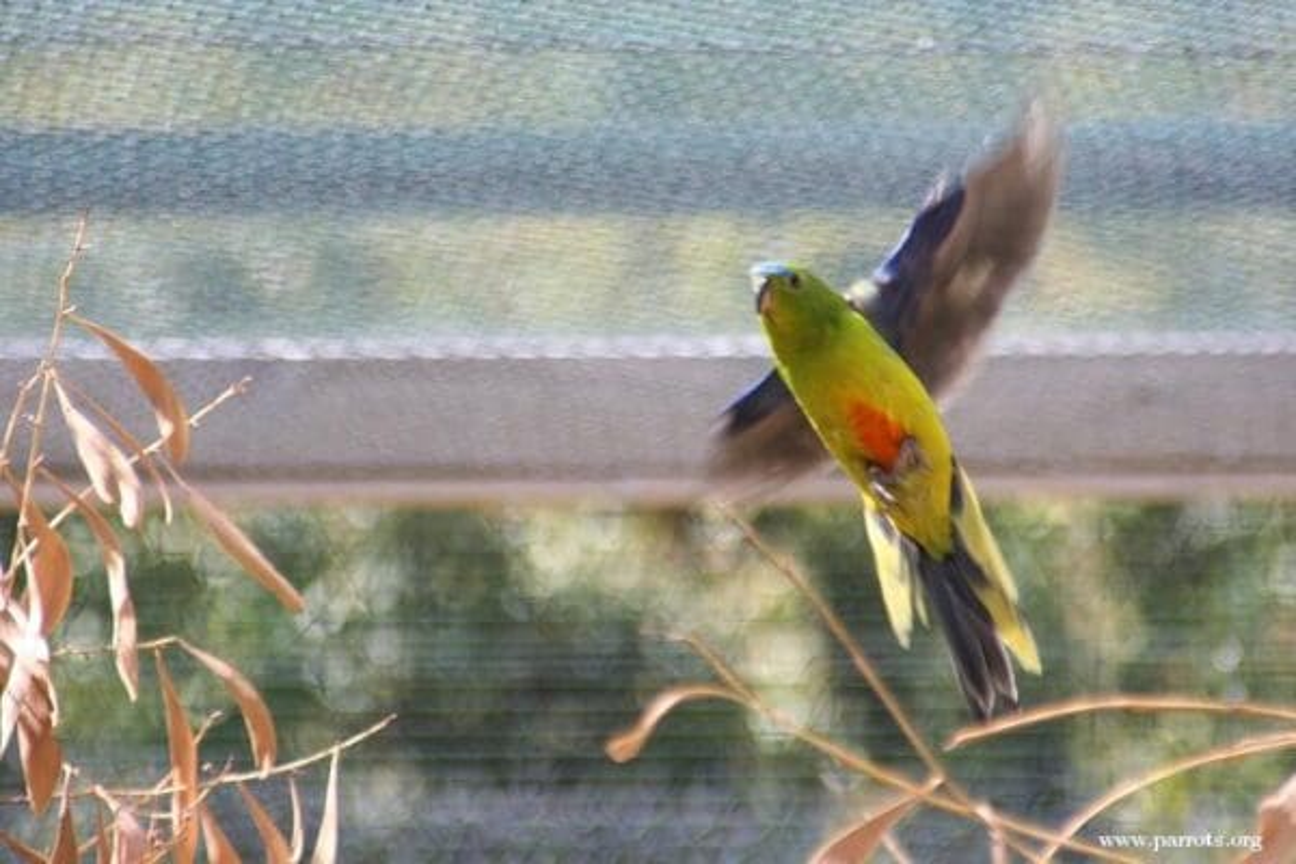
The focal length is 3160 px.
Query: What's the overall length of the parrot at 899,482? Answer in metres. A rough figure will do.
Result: Approximately 0.20 m
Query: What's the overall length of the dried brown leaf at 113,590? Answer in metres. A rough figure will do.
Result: Approximately 0.09 m
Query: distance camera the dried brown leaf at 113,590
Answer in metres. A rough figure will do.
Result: Approximately 1.15 m
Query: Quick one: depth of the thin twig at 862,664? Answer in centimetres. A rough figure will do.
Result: Approximately 109 cm
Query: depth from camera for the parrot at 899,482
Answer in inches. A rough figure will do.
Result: Approximately 49 in
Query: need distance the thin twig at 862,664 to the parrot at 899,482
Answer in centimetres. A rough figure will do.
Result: Approximately 18 cm
